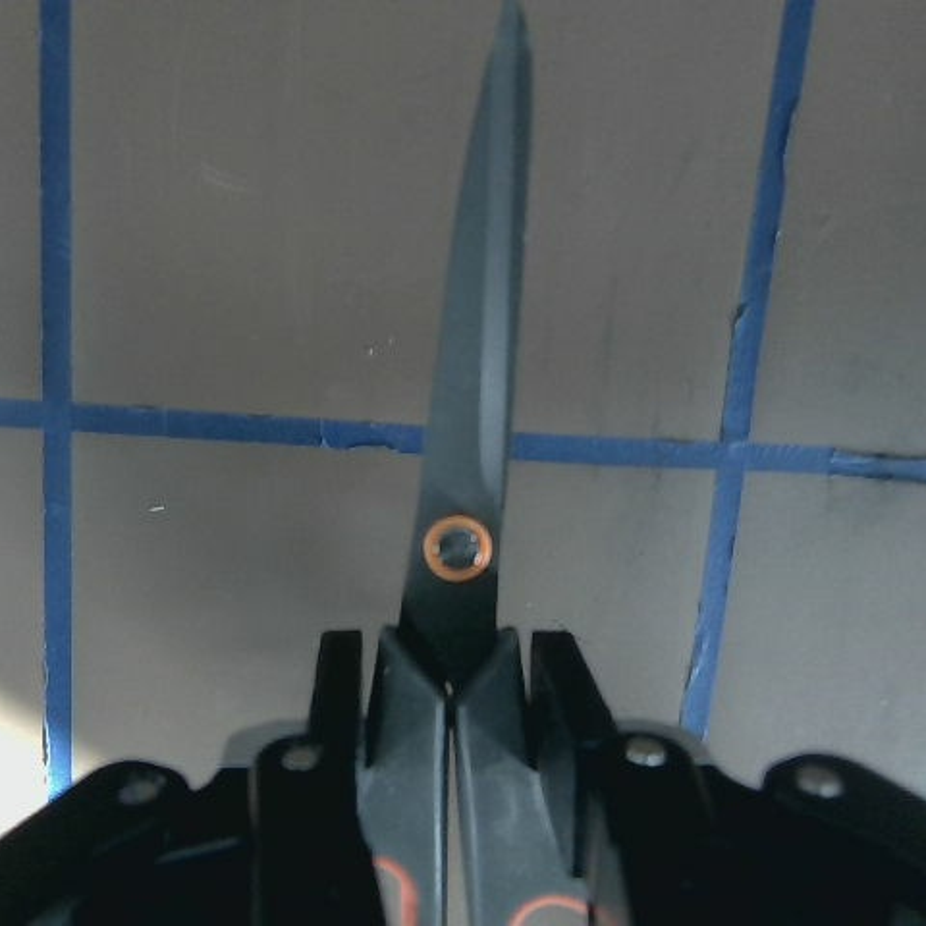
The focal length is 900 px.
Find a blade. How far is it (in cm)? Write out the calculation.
Pixel: (450, 602)
Endpoints: (443, 681), (489, 61)
Size in the image = √((489 - 443)² + (681 - 61)²) = 622 px
Physical size ≈ 9.5 cm
Distance = focal length · physical size / size in the image = 900 · 9.5 / 622 = 13.7 cm
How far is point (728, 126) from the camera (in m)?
0.300
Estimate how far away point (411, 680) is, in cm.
13.9
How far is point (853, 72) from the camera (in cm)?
29.8
